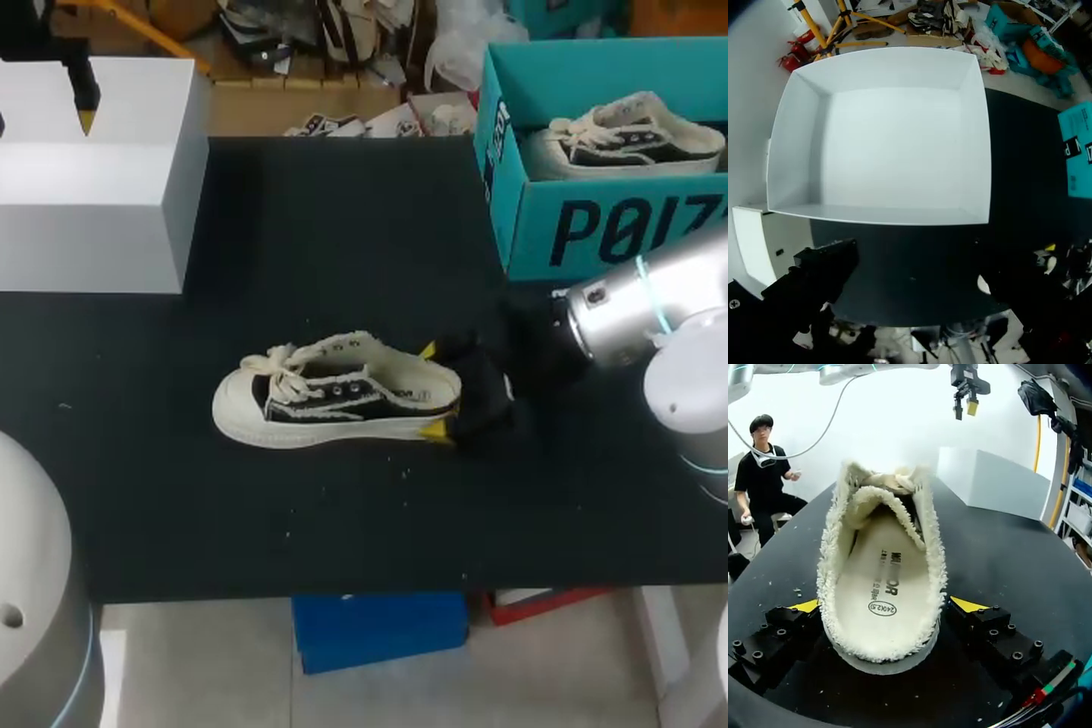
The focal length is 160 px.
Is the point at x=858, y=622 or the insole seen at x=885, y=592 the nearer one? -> The point at x=858, y=622
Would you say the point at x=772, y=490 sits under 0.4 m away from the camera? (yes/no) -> No
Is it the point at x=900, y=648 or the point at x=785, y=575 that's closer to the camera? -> The point at x=900, y=648
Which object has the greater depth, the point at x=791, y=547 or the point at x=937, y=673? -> The point at x=791, y=547
